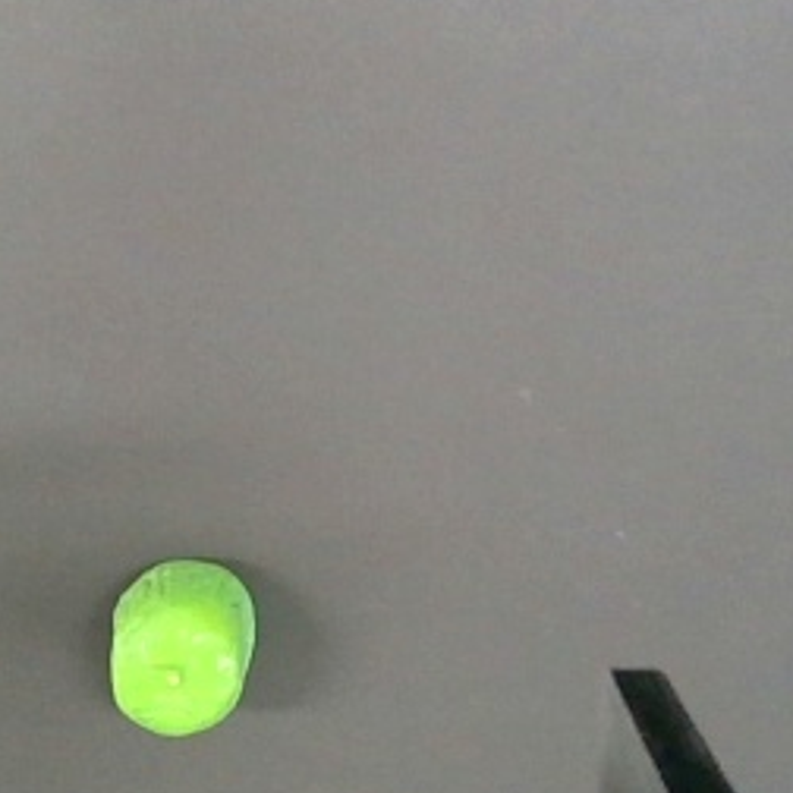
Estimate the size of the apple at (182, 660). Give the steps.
Actual size ≈ 8.4 cm
Endpoints: (182, 558), (182, 737)
Size in the image = 737 − 558 = 179 px
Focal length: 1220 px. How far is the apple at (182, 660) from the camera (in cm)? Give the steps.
Distance from the camera = focal length × actual size / size in the image = 1220 × 8.4 / 179 = 57.3 cm
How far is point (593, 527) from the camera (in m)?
0.606
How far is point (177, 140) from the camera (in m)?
0.579
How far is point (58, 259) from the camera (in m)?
0.590
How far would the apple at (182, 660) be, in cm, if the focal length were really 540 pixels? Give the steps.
Distance from the camera = focal length × actual size / size in the image = 540 × 8.4 / 179 = 25.3 cm
